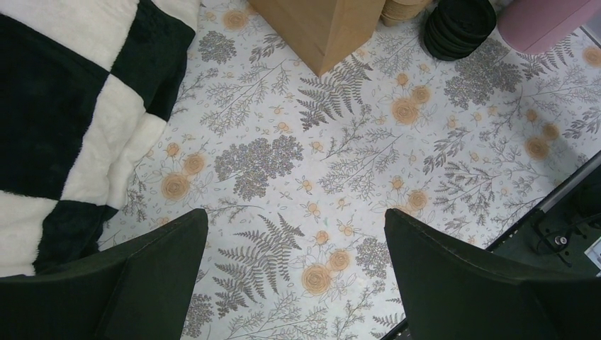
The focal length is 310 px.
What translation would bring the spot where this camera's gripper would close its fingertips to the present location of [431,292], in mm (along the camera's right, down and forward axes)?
(44, 20, -51)

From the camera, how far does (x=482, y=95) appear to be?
19.59 inches

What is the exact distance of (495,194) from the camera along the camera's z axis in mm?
462

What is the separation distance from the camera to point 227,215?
0.430m

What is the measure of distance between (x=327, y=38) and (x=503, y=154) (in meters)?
0.331

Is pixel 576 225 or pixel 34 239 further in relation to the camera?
pixel 576 225

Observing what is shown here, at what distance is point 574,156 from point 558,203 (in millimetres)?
93

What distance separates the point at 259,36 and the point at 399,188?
1.084 ft

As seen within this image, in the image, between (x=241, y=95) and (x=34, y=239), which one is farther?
(x=241, y=95)

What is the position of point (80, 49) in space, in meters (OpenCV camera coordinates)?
(-0.231, -0.129, 0.314)

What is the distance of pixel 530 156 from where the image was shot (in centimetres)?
47.9

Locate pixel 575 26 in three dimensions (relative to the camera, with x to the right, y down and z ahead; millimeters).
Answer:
(419, -225, 463)

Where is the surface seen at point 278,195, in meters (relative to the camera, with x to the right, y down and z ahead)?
(-0.034, 0.032, 0.441)

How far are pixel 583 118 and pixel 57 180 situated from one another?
747 mm

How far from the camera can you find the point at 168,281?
10.4 cm

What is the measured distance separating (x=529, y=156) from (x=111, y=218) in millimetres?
633

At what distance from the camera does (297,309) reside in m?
0.408

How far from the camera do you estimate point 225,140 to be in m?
0.454

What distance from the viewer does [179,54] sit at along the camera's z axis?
441 mm

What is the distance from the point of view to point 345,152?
46.1 cm

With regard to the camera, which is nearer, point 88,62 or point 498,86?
point 88,62

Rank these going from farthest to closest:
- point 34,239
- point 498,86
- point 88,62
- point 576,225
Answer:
1. point 498,86
2. point 576,225
3. point 88,62
4. point 34,239

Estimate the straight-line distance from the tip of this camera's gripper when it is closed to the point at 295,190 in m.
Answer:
0.295

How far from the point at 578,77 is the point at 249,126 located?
0.563 metres

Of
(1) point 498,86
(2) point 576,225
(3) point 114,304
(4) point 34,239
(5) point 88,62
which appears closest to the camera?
(3) point 114,304

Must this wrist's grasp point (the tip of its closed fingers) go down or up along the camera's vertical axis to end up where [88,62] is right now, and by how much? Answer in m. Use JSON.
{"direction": "up", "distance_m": 0.136}

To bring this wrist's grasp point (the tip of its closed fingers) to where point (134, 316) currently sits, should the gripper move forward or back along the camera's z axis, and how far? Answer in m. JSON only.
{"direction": "back", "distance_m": 0.066}
